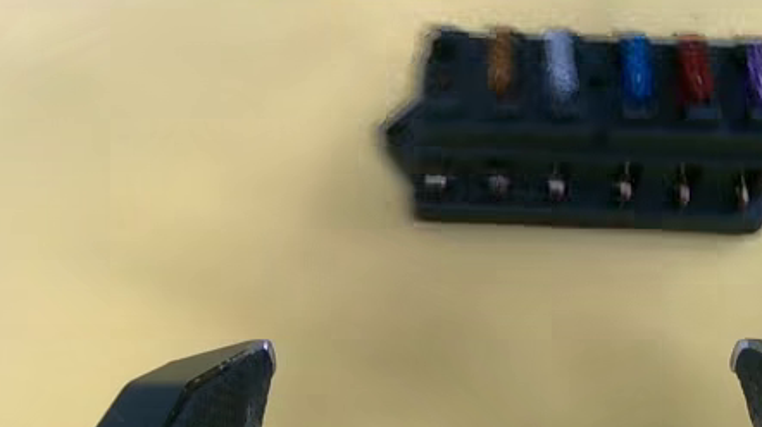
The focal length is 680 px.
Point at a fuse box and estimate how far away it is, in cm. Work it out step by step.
Position in the image: (588, 131)
Opposite edges: (584, 226), (591, 37)
Size in pixels = √((591 - 584)² + (226 - 37)²) = 189 px
Actual size ≈ 4.8 cm
Depth = focal length · actual size / size in pixels = 680 · 4.8 / 189 = 17.3 cm
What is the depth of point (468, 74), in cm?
17.0
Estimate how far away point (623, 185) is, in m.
0.170
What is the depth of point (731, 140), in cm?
15.8
